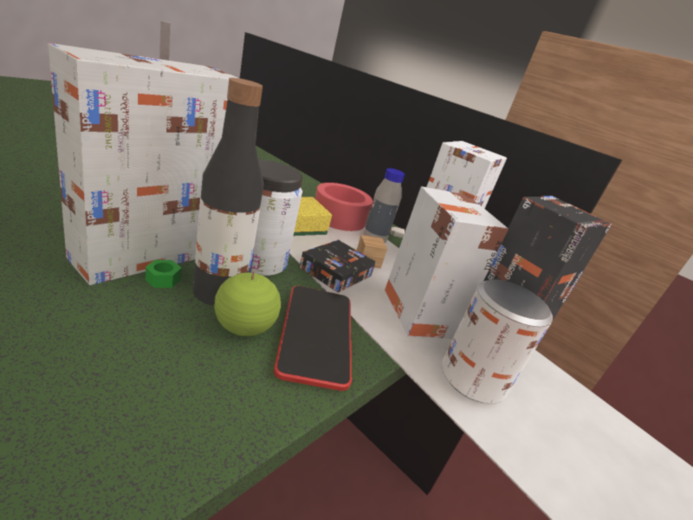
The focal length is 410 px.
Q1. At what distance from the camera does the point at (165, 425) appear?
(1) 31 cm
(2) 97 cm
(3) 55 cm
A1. (1) 31 cm

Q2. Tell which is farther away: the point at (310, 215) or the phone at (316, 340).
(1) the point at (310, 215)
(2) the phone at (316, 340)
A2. (1) the point at (310, 215)

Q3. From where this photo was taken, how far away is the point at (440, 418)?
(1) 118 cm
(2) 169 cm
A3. (1) 118 cm

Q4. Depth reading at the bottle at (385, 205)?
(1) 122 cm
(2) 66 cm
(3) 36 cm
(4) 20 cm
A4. (2) 66 cm

